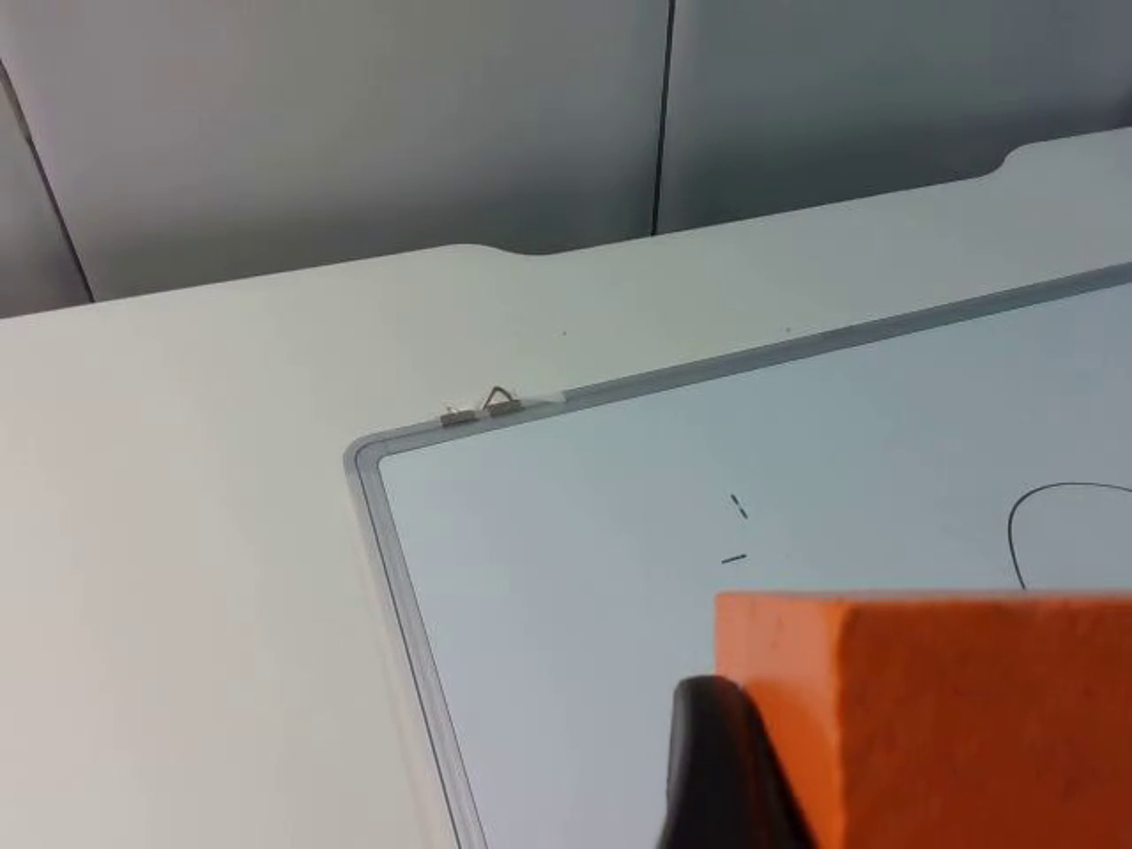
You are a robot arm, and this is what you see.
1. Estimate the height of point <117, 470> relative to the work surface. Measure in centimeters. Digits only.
0.0
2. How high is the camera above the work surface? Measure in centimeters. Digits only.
41.9
